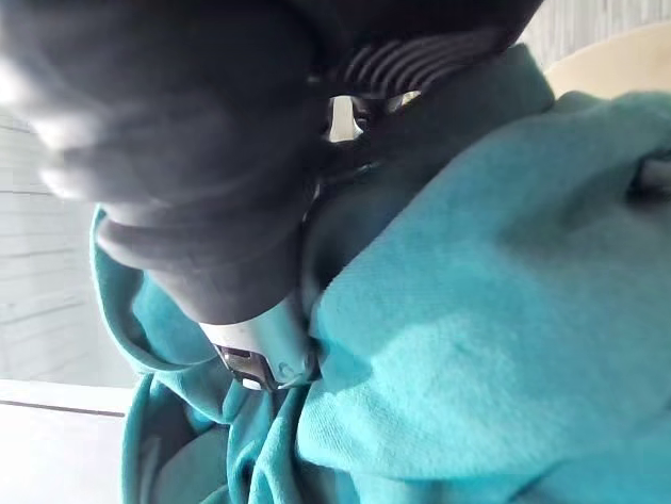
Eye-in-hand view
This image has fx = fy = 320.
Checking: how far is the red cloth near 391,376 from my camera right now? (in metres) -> Not visible.
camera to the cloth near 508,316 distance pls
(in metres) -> 0.069
